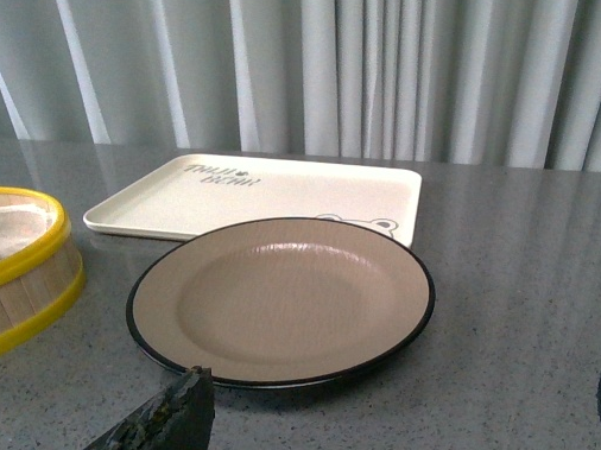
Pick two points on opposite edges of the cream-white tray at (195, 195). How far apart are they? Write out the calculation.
True span ≈ 38.5 cm
Edge pixels: (113, 195), (417, 202)
Span in the image = √((417 - 113)² + (202 - 195)²) = 304 px
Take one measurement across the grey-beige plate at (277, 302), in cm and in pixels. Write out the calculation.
True span ≈ 21.2 cm
Edge pixels: (128, 303), (434, 303)
Span in the image = 434 - 128 = 306 px
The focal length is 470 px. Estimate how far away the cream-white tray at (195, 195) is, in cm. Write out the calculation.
Depth = focal length · true span / span in the image = 470 · 38.5 / 304 = 59.5 cm
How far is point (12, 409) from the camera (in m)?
0.304
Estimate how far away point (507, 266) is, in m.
0.476
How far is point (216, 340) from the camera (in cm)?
33.3
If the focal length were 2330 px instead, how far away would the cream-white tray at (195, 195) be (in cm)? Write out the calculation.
Depth = focal length · true span / span in the image = 2330 · 38.5 / 304 = 295.1 cm
